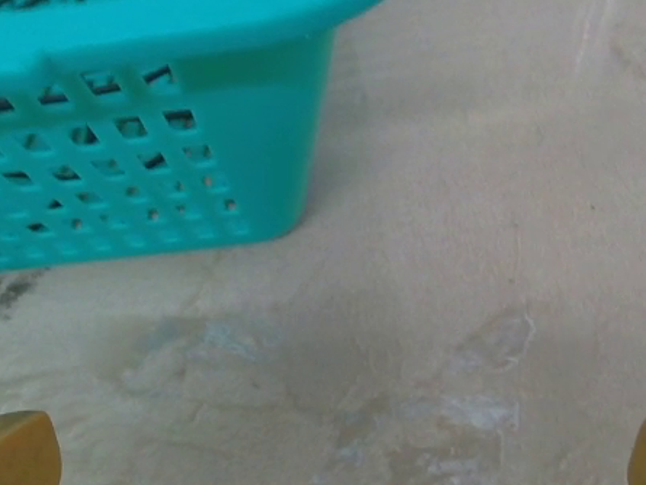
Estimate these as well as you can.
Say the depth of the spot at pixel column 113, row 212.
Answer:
15.4 centimeters
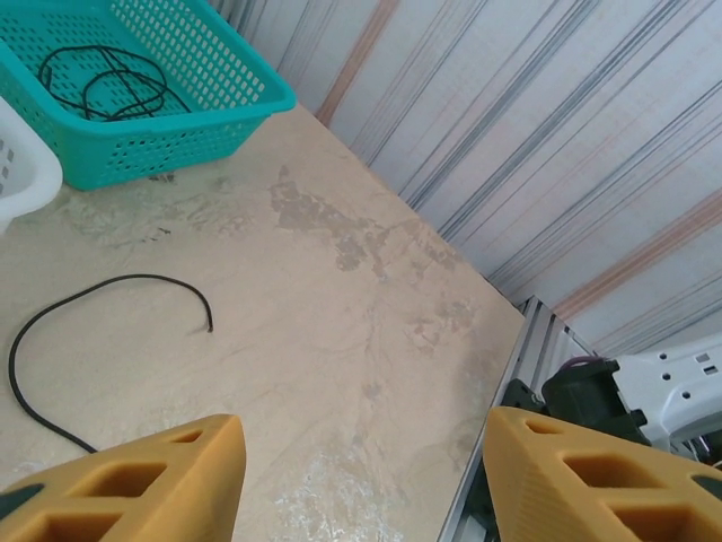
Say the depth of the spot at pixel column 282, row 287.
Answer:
45.8 centimeters
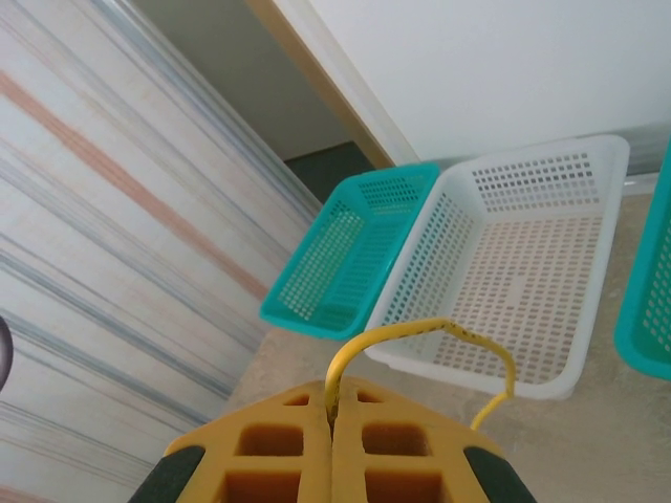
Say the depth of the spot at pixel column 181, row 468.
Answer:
5.8 centimeters
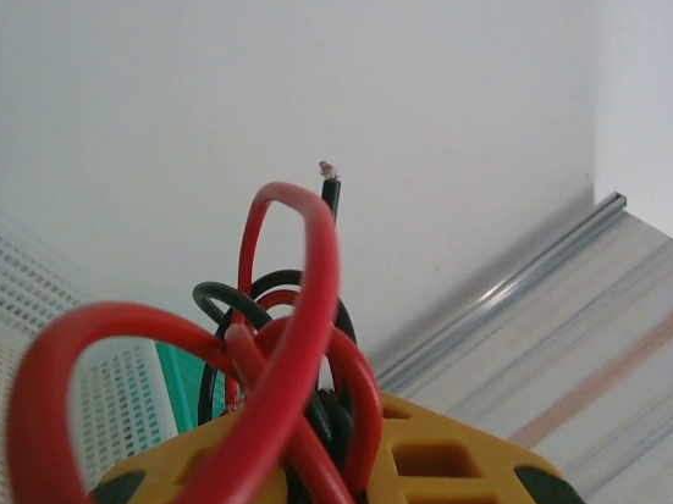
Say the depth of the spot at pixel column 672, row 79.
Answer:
99.8 centimeters
